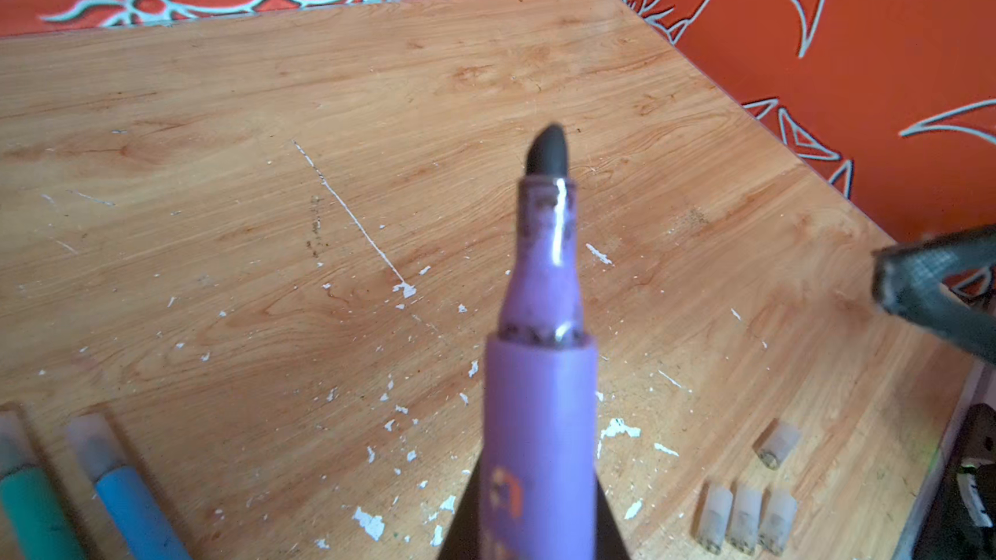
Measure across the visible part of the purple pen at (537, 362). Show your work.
Real size: about 1.5 cm
Endpoints: (486, 361), (596, 364)
Apparent size = sqrt((596 - 486)^2 + (364 - 361)^2) = 110 px
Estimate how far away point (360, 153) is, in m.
0.363
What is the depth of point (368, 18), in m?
0.475
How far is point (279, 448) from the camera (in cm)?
23.1
